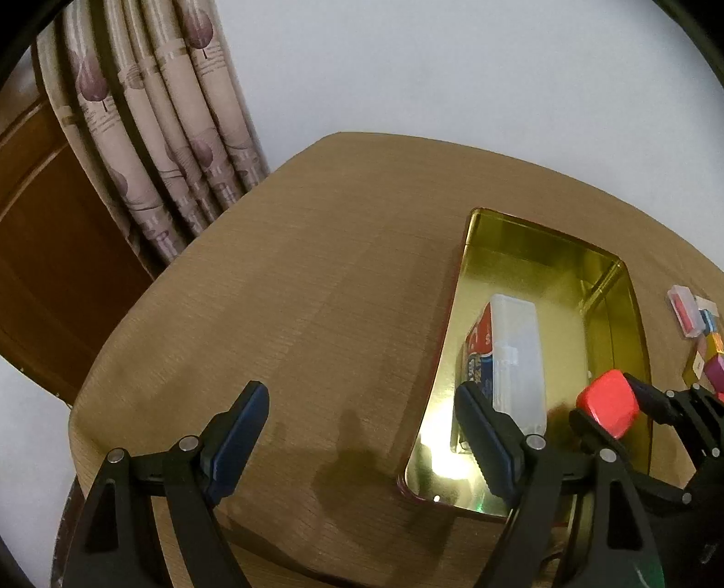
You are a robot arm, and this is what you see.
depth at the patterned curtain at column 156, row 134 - 44.9 cm
